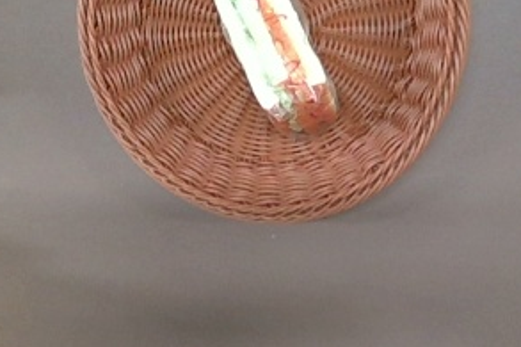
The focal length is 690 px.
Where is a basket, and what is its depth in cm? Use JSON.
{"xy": [146, 95], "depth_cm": 57.0}
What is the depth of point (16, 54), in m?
0.586
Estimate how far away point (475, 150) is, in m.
0.584
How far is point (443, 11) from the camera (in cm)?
51.0
